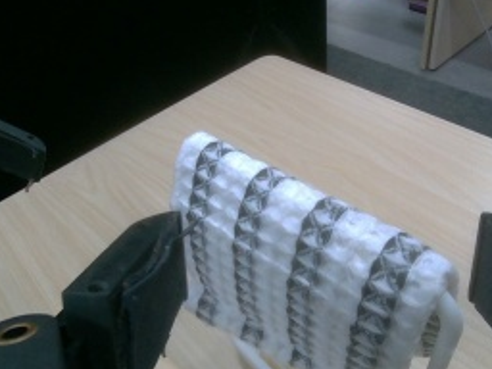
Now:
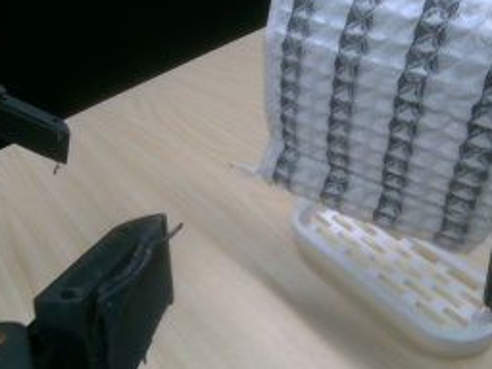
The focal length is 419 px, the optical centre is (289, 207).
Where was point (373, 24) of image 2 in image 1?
[261, 225]
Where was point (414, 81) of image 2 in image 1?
[300, 285]
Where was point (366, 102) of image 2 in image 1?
[264, 287]
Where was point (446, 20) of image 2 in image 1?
[321, 246]
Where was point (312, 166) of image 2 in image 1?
[230, 312]
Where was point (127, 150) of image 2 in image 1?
[77, 232]
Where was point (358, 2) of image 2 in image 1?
[247, 200]
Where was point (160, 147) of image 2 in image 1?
[109, 228]
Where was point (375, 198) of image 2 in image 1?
[288, 351]
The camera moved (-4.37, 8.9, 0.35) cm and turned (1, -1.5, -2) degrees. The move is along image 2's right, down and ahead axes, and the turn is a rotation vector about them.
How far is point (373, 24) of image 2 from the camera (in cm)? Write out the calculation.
In image 1: (261, 225)
Lens distortion: small
Corrected for the turn = (261, 225) rotated by (-1, 1.5, 2) degrees = (271, 232)
Disparity in y = 232 − 24 = 208 px
Pixels from centre = 232 − 207 = 25 px
Depth = (focal length × move down − pixels from centre × move ahead) / disparity = (419 × 8.9 − 25 × 0.35) / 208 = (3729.1 − 8.75) / 208 = 3720.35 / 208 = 17.9 cm
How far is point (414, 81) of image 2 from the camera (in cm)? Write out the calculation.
In image 1: (300, 285)
Lens distortion: small
Corrected for the turn = (300, 285) rotated by (-1, 1.5, 2) degrees = (308, 293)
Disparity in y = 293 − 81 = 212 px
Pixels from centre = 293 − 207 = 86 px
Depth = (focal length × move down − pixels from centre × move ahead) / disparity = (419 × 8.9 − 86 × 0.35) / 212 = (3729.1 − 30.1) / 212 = 3699 / 212 = 17.4 cm
